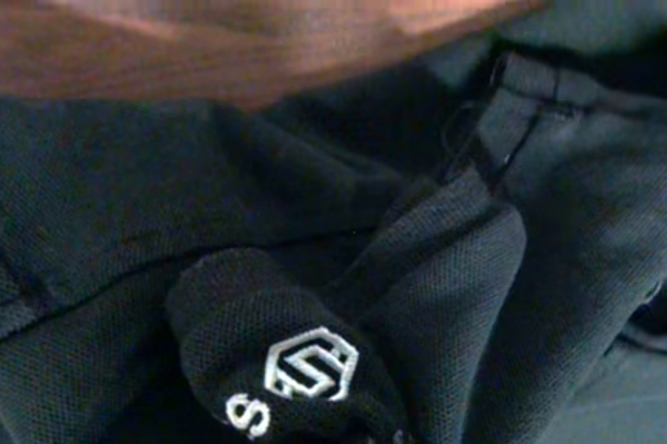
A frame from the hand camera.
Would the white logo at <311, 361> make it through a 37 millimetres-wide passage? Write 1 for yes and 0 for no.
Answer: 1
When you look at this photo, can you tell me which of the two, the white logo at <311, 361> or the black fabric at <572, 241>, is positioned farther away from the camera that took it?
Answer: The black fabric, by depth.
